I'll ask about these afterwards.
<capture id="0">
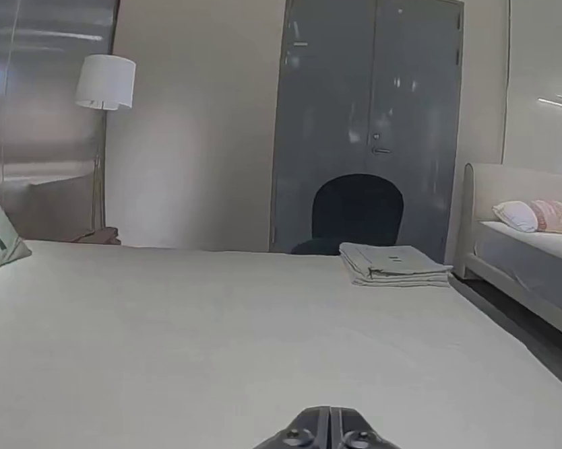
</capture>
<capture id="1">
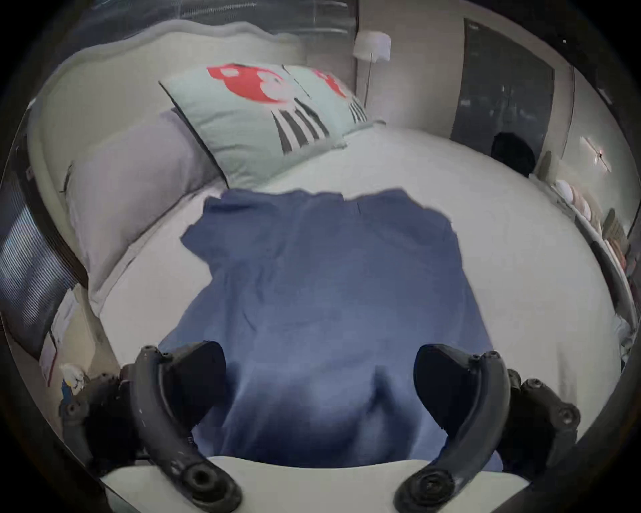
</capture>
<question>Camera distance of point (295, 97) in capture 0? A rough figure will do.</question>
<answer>Roughly 282 centimeters.</answer>
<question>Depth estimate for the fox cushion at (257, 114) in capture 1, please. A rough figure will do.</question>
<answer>Estimated at 30 centimeters.</answer>
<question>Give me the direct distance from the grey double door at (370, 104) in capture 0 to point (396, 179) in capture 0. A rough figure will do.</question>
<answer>It's about 62 centimeters.</answer>
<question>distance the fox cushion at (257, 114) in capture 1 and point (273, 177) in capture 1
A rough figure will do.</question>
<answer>I'd say 14 centimeters.</answer>
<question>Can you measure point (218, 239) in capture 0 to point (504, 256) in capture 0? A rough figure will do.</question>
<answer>Estimated: 210 centimeters.</answer>
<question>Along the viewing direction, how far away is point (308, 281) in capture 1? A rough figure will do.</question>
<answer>It's 19 centimeters away.</answer>
